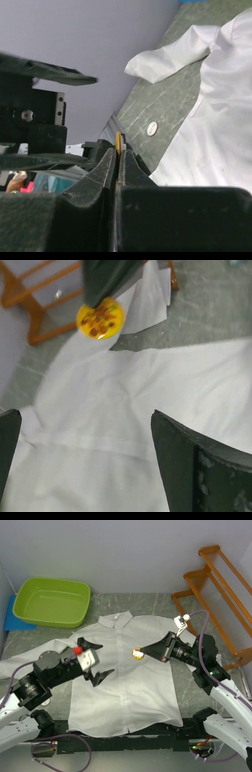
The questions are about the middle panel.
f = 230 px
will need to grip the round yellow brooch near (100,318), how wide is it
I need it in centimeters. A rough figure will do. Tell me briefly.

Just about 3cm.

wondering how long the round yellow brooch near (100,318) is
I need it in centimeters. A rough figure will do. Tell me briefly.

About 4cm.

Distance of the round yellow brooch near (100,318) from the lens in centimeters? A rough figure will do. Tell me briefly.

Roughly 21cm from the viewpoint.

